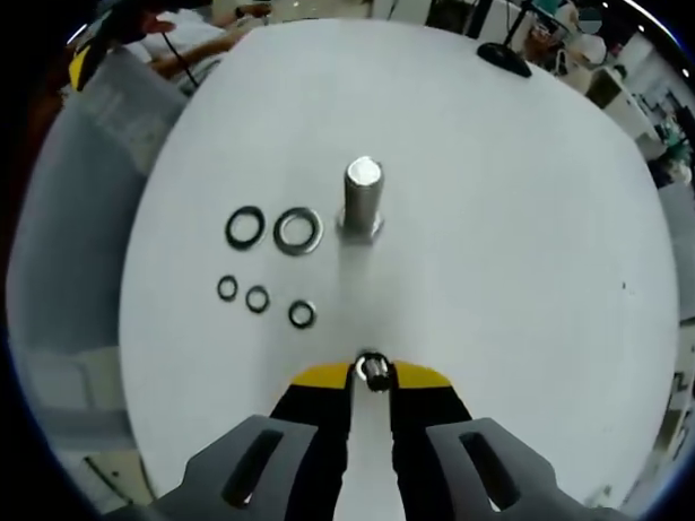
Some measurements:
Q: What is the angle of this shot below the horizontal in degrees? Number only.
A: 77
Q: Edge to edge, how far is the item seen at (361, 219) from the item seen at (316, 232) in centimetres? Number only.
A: 1.3
